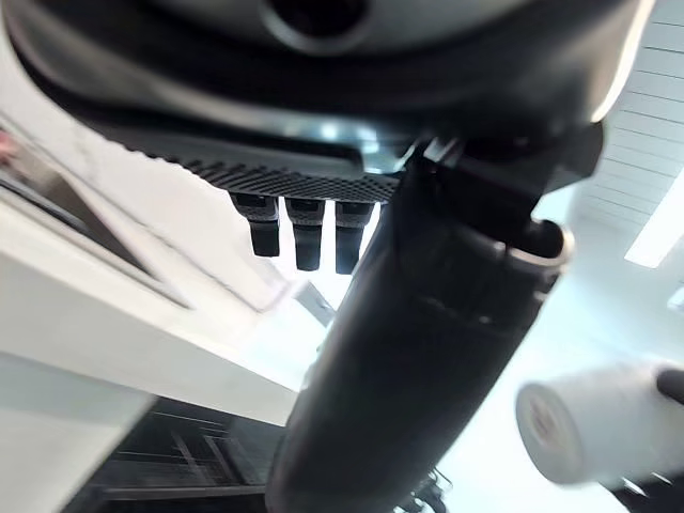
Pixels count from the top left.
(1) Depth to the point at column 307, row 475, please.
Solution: About 8.3 centimeters.
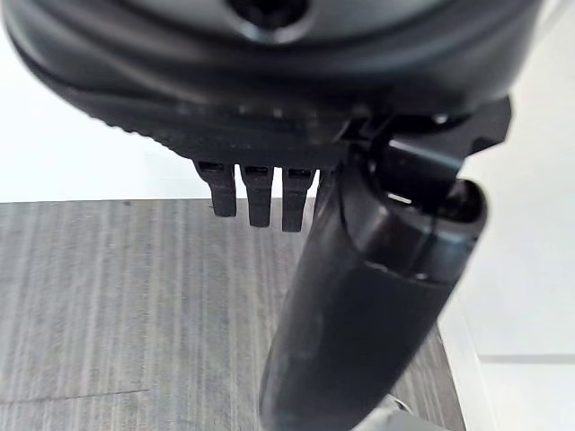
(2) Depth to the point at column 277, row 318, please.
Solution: About 64.7 centimeters.
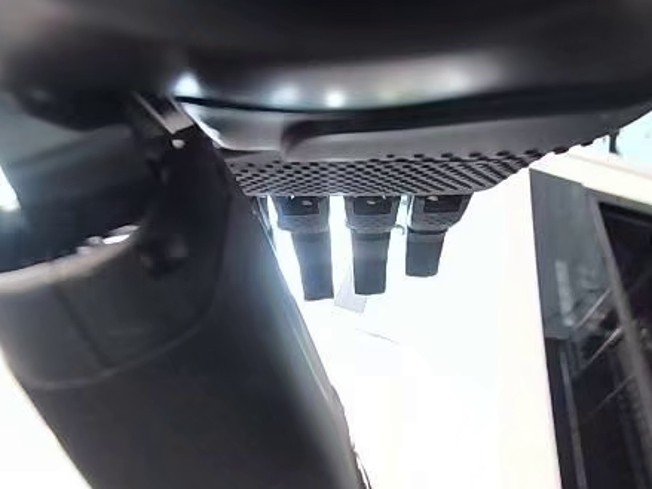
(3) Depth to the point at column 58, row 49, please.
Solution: About 4.6 centimeters.
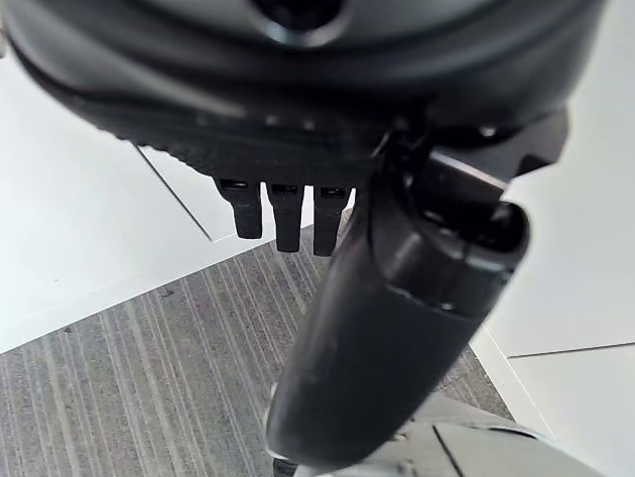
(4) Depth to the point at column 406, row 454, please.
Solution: About 7.8 centimeters.
